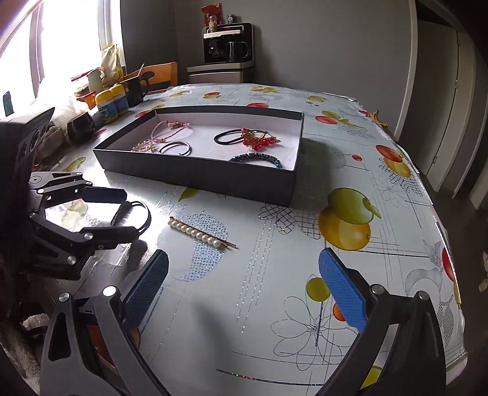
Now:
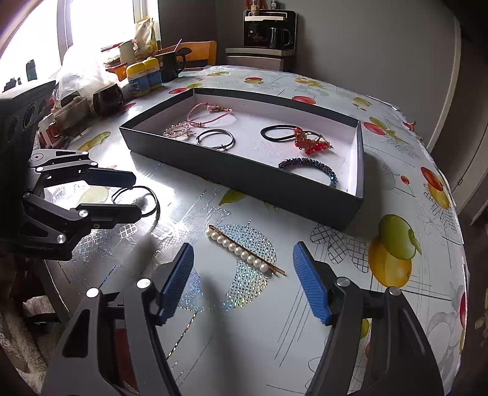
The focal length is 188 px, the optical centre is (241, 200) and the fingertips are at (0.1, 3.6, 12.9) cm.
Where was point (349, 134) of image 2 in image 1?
[295, 127]
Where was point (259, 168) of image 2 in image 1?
[210, 164]
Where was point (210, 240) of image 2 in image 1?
[171, 228]
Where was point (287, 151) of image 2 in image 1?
[236, 150]
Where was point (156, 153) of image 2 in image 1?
[126, 168]
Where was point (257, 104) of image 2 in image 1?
[211, 115]
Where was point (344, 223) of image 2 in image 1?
[287, 199]
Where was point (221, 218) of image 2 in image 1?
[180, 211]
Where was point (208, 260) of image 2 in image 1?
[170, 244]
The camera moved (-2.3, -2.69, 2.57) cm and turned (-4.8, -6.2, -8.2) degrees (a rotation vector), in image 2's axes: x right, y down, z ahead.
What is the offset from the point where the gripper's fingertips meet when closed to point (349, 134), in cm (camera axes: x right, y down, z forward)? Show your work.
Match in image 1: (295, 127)
Lens distortion: too large to triangulate
Depth: about 22.6 cm
Right of the camera: about 15.4 cm
Down from the camera: about -9.4 cm
From the fingertips = (right, down, depth) - fingertips = (15.4, -9.4, 22.6) - (0.1, 3.6, 12.9) = (15.3, -13.0, 9.7) cm
Is that point where the fingertips would close? no
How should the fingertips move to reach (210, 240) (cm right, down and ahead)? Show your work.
Match in image 1: (171, 228)
Lens distortion: small
Corrected for the turn = (171, 228) rotated by (4.8, 6.2, 8.2) degrees = (192, 203)
Shift in y = 203 - 240 = -37 px
Pixels from centre = 203 - 200 = 3 px
Depth = (focal length * move down - pixels from centre * move ahead) / shift = (188 * (-2.69) - 3 * 2.57) / (-37) = (-505.72 - 7.71) / (-37) = -513.43 / (-37) = 13.9 cm
Right of the camera = (x - centre x) * depth / focal length = (210 - 241) * 13.9 / 188 = -2.3 cm
Down from the camera = (y - centre y) * depth / focal length = (240 - 200) * 13.9 / 188 = 3.0 cm
From the fingertips = (right, down, depth) - fingertips = (-2.3, 3.0, 13.9) - (0.1, 3.6, 12.9) = (-2.4, -0.6, 1.0) cm
Is that point where the fingertips would close? maybe
